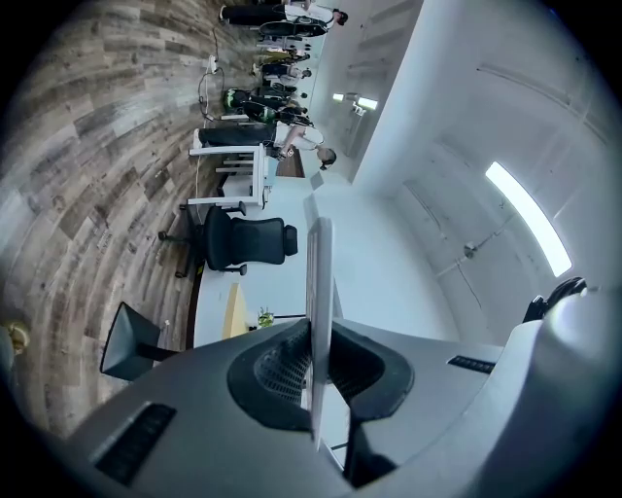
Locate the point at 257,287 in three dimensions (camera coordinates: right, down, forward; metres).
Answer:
(-0.539, 0.406, 1.381)

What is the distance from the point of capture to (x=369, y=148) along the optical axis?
68.64 inches

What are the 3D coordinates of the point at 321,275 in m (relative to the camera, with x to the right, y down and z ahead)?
(0.006, 0.017, 0.083)

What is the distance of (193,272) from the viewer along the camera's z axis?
1266 mm

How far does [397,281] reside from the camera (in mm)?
1548

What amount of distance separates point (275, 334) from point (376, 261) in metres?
1.77

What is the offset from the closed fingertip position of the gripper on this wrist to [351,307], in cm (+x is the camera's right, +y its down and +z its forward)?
(36.5, 51.8, 117.4)

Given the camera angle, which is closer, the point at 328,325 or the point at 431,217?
the point at 328,325

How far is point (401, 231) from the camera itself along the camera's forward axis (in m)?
2.07

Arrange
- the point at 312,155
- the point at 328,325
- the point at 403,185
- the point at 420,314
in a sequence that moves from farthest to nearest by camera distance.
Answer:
the point at 312,155, the point at 403,185, the point at 420,314, the point at 328,325

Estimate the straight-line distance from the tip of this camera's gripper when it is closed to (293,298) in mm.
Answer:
1376

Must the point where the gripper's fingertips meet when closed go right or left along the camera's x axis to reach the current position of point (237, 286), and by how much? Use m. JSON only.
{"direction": "left", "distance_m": 0.320}

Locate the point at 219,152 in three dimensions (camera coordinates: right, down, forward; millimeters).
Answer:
(-862, -886, 1101)

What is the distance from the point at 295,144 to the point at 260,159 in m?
0.43

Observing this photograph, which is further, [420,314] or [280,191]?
[280,191]

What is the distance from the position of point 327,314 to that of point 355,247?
1704 mm

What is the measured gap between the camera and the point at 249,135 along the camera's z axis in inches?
46.26

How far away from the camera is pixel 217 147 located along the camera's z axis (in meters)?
1.07

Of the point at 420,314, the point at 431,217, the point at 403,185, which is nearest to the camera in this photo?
the point at 420,314

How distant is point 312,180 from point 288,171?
0.57m

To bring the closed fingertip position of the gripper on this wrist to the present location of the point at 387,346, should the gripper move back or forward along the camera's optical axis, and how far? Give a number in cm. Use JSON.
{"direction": "back", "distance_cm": 4.8}

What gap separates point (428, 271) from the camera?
5.636 feet

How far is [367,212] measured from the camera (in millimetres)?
2147

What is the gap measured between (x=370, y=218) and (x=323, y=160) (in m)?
1.08

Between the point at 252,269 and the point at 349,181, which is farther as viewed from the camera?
the point at 349,181

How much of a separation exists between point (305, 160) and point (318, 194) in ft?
3.92

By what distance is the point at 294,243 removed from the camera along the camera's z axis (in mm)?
1626
